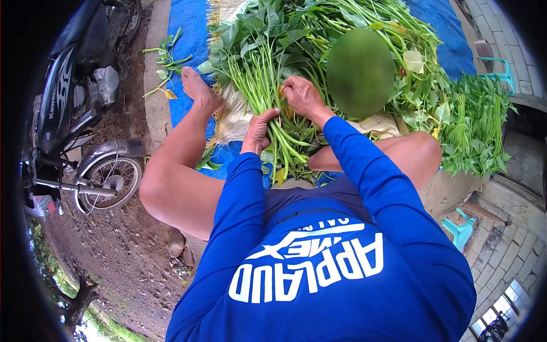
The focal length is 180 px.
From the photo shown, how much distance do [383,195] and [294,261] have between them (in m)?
0.190

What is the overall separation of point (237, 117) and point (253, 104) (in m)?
0.170

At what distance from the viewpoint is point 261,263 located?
0.239 meters

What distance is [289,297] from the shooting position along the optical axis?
0.178 metres

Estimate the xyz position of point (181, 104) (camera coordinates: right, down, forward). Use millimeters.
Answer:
(-451, -299, 585)

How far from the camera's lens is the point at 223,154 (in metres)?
0.671

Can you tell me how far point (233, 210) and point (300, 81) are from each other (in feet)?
1.122

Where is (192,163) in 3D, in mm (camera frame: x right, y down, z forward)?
(-235, -30, 377)

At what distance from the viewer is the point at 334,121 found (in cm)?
37.4

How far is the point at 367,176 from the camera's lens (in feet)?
1.061

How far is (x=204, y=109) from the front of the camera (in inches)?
19.71

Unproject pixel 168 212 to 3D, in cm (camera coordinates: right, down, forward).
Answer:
(-24.7, 7.4, 29.0)

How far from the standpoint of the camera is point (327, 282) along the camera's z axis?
17.7cm

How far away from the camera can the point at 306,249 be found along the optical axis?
0.278 metres

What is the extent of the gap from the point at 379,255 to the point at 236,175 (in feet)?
1.078

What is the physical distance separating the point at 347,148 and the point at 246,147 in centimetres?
25.5

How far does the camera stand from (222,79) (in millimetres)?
563

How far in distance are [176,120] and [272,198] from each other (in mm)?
538
